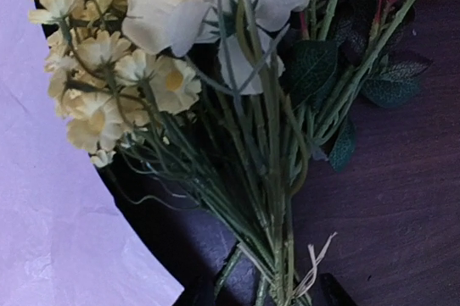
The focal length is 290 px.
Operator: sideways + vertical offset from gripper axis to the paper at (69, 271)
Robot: Left 130 millimeters / down 58 millimeters.
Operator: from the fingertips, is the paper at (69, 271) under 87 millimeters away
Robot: No.
